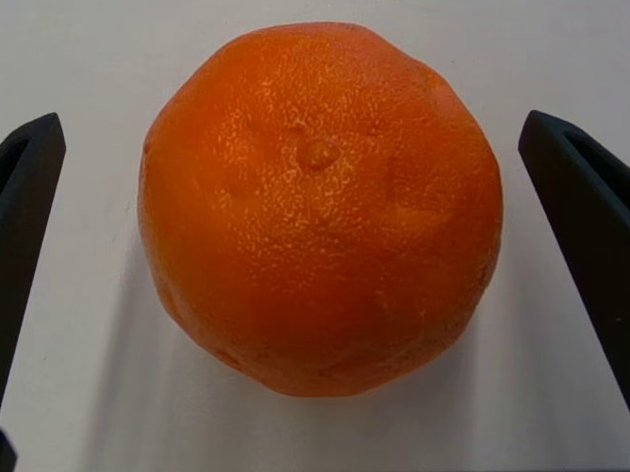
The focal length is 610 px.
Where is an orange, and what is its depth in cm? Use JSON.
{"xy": [318, 203], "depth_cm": 9.6}
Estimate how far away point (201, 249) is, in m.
0.101
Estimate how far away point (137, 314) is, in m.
0.165
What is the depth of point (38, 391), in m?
0.159
